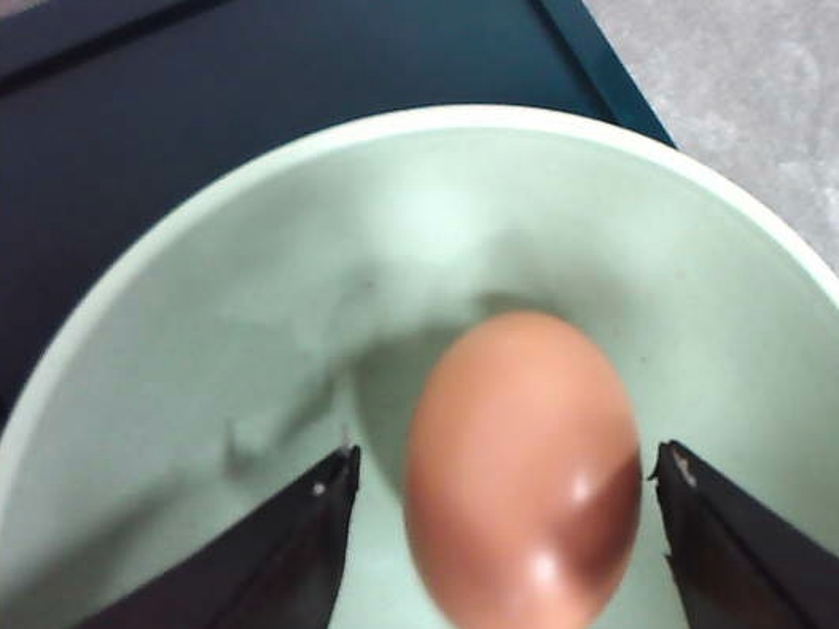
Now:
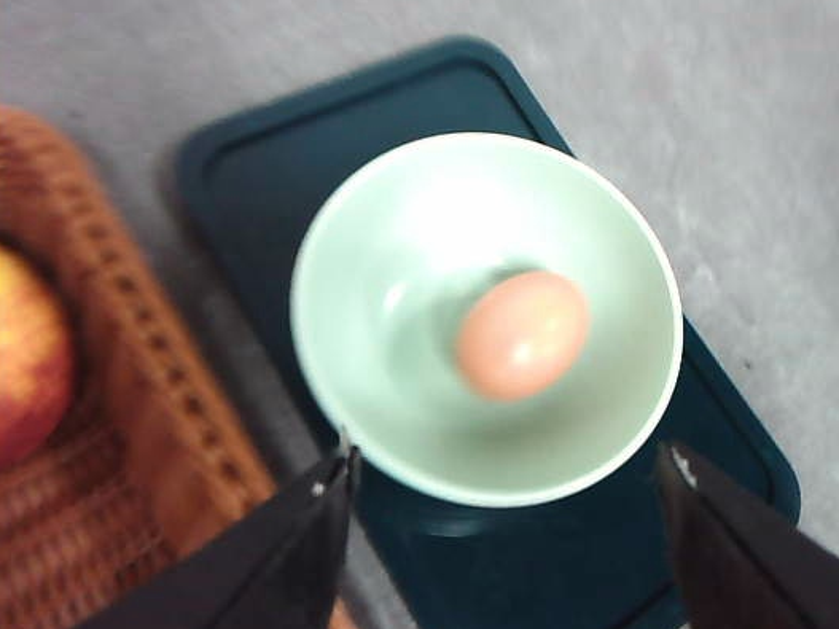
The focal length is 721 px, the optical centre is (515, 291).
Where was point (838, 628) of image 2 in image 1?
on the gripper
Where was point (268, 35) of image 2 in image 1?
out of view
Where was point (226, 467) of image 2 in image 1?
out of view
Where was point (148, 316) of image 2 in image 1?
out of view
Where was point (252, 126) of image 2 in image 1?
out of view
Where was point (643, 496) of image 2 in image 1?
out of view
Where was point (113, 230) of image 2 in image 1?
out of view
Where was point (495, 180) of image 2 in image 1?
[504, 196]
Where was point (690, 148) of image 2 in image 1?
out of view
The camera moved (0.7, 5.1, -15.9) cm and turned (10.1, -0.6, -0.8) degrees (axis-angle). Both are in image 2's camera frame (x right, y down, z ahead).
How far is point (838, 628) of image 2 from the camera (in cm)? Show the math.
Match in image 1: it moves with the camera, so can't triangulate
Depth by eye ≈ 7.5 cm
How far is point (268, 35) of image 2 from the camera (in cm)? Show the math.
Match in image 1: out of view, so can't triangulate
Depth by eye ≈ 34.3 cm
